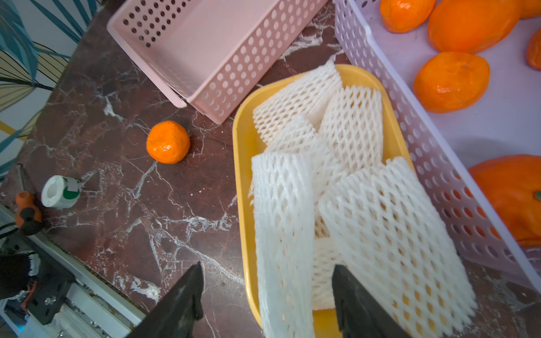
- If I slice the image with a vertical cut through the gripper, which piece, left or right, would not contain the bare orange at [468, 25]?
- Left
- Suppose the bare orange at [468, 25] is slid to the left in the camera's view while the gripper stays still. Relative to the gripper, is the bare orange at [468, 25] moving toward it or away from it?
- Toward it
